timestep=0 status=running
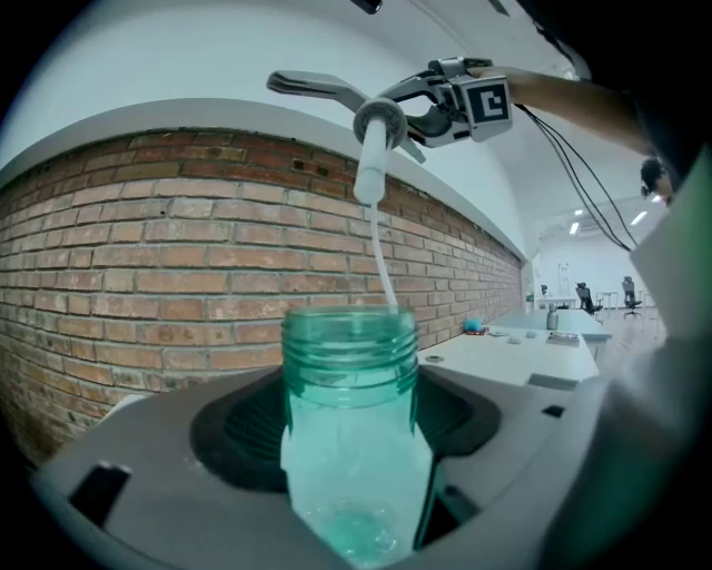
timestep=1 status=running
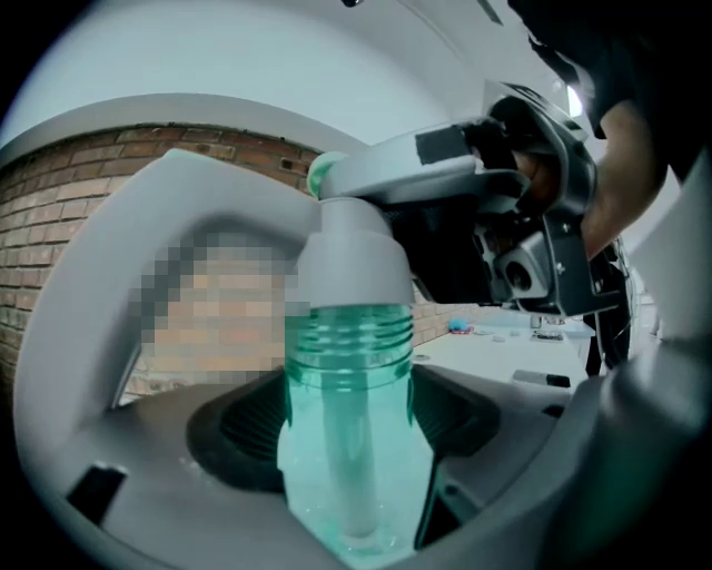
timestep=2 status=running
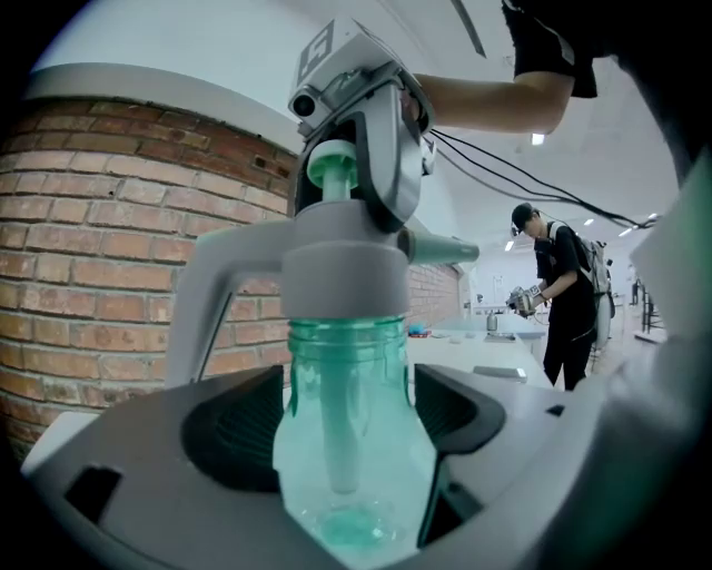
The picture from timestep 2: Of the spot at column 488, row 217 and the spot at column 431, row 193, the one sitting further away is the spot at column 488, row 217.
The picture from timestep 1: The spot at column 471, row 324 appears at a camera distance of 99.8 centimetres.
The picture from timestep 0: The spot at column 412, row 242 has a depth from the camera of 62.9 centimetres.
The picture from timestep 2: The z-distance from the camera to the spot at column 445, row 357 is 54.8 centimetres.
